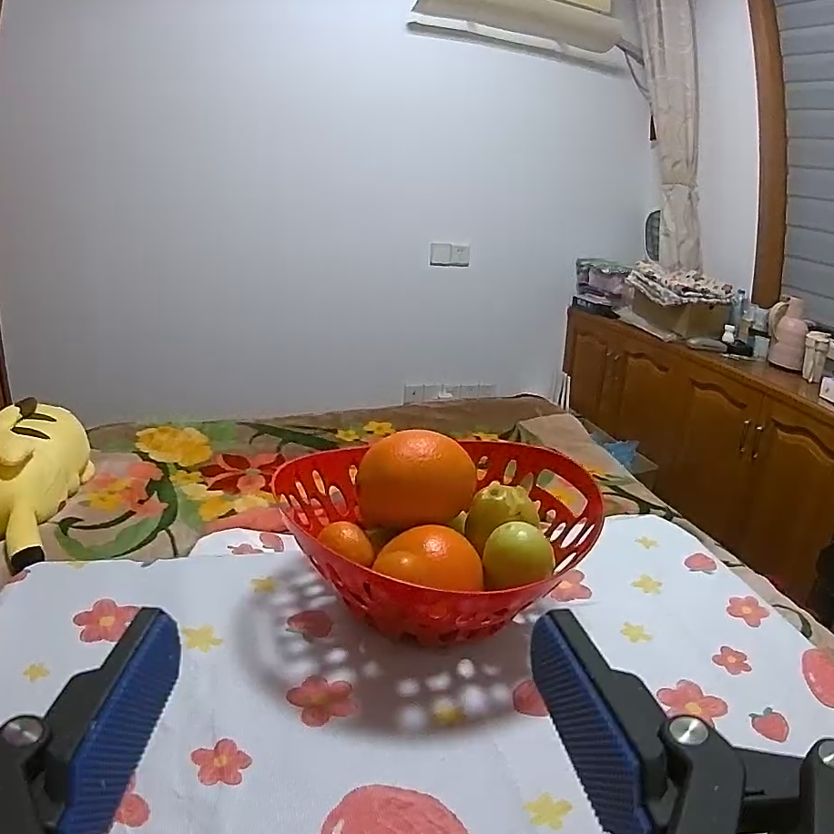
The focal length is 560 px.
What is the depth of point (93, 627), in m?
0.386
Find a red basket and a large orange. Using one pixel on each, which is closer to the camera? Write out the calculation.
Red basket: at (318, 484), depth ≈ 46.2 cm
Large orange: at (414, 476), depth ≈ 39.8 cm
Depths: 39.8 < 46.2
Closer: large orange
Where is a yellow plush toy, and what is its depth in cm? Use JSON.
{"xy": [25, 460], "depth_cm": 89.9}
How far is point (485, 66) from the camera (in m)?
1.809
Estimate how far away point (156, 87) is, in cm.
164.0
